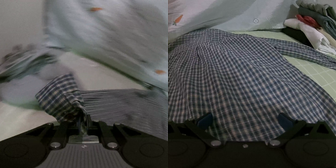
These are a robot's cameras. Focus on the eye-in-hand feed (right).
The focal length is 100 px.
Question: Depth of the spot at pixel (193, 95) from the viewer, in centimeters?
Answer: 15.8 centimeters from the camera.

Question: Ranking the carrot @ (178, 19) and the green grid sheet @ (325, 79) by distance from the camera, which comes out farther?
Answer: Farther: the carrot

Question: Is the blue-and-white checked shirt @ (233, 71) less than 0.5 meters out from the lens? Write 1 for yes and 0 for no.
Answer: 1

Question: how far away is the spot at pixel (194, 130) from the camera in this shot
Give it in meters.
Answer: About 0.063 meters.

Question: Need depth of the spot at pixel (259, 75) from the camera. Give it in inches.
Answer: Close to 8.3 inches.

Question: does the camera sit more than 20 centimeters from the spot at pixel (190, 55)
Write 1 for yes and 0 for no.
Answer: 1

